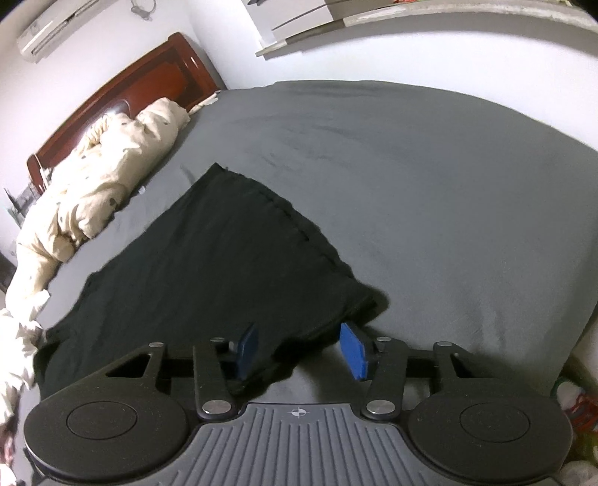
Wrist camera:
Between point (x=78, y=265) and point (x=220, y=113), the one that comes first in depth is point (x=78, y=265).
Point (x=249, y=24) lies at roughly 71.3 centimeters from the camera.
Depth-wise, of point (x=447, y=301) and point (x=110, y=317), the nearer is point (x=447, y=301).
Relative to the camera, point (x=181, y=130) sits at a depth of 109.1 centimeters.
